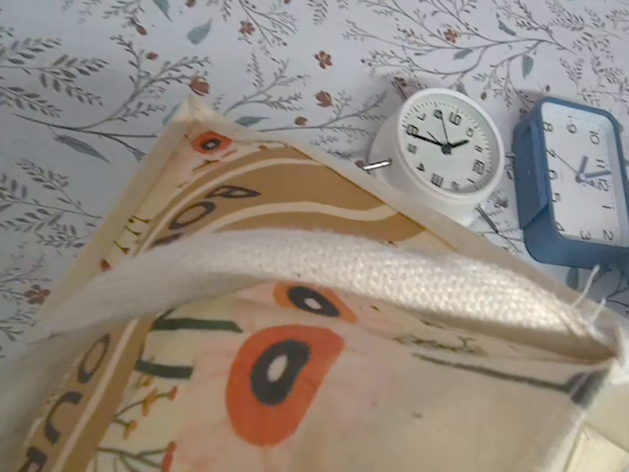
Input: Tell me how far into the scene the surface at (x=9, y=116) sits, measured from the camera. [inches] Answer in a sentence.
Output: The depth of the surface at (x=9, y=116) is 17.8 inches.
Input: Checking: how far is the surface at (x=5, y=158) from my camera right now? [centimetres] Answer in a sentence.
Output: From the viewpoint of this photo, the surface at (x=5, y=158) is 44.1 centimetres away.
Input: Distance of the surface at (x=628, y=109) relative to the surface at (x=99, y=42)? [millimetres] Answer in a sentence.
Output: From the surface at (x=99, y=42) to the surface at (x=628, y=109) it is 511 millimetres.
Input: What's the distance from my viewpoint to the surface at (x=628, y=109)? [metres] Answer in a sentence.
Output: The distance between the lens and the surface at (x=628, y=109) is 0.599 metres.
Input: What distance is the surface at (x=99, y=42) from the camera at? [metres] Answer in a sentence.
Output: The surface at (x=99, y=42) appears at a camera distance of 0.490 metres.
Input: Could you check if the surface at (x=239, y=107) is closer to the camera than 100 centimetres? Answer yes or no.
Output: yes
